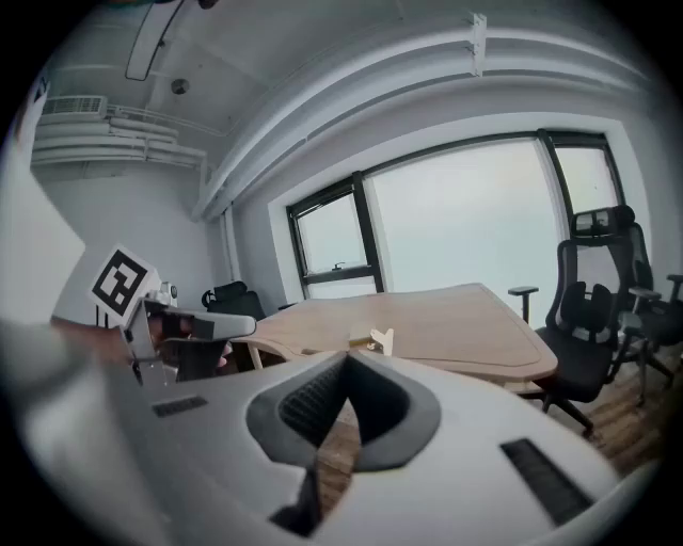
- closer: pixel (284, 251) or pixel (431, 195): Pixel (431, 195).
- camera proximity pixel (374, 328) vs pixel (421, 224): Pixel (374, 328).
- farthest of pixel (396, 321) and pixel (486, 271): Pixel (486, 271).
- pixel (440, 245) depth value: 117.9 cm.
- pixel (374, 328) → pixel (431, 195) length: 116.8 cm.
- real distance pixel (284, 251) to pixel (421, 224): 136.7 cm.
